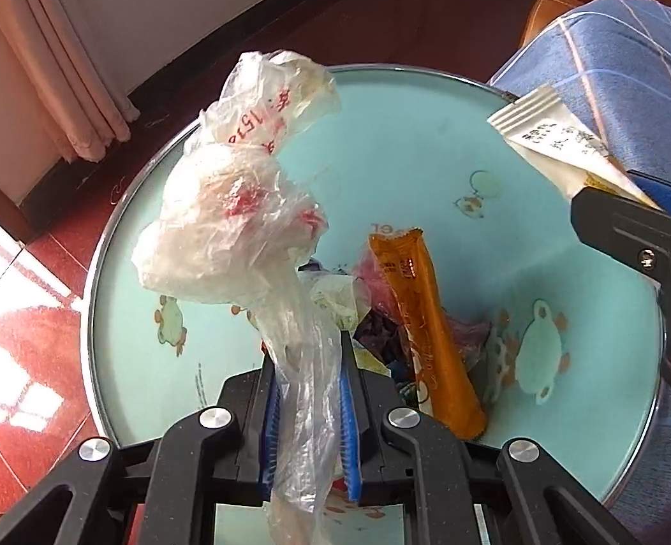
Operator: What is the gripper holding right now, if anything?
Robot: It is holding a crumpled, see-through plastic bag with red markings.
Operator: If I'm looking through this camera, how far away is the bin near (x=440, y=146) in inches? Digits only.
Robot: 8.0
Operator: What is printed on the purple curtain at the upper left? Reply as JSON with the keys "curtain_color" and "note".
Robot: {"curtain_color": "pink", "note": "The curtain at the upper left is pink, not purple, and no print can be seen on it."}
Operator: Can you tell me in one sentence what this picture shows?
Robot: A black gripper with blue pads is over a pale teal bin with cartoon animal prints and some wrappers inside, on a shiny reddish floor.
